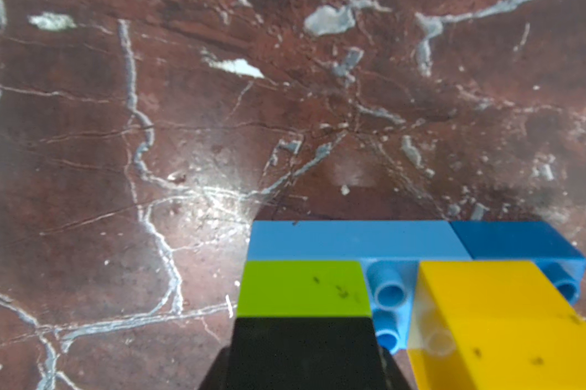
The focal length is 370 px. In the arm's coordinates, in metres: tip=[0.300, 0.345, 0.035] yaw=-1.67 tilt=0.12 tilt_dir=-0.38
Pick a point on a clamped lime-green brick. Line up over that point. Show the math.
Clamped lime-green brick: at (282, 288)
Spot straight below the gripper: (304, 365)
Gap right in the picture ≈ -0.006 m
Gap up in the picture ≈ 0.019 m
Picture right, in the arm's axes = (cos(yaw), sin(yaw)) = (cos(-1.67), sin(-1.67)) = (-0.099, -0.995)
Picture up, in the arm's axes = (-sin(yaw), cos(yaw)) = (0.995, -0.099)
Move = gap right × picture right + gap up × picture up = -0.006 × (-0.099, -0.995) + 0.019 × (0.995, -0.099) = (0.019, 0.004) m
New position = tip + move = (0.300, 0.345) + (0.019, 0.004) = (0.319, 0.349) m
Distance to move = √(0.019² + 0.004²) = 0.019 m
Lined up before the move (within 0.02 m)? 0.019 < 0.02, so yes
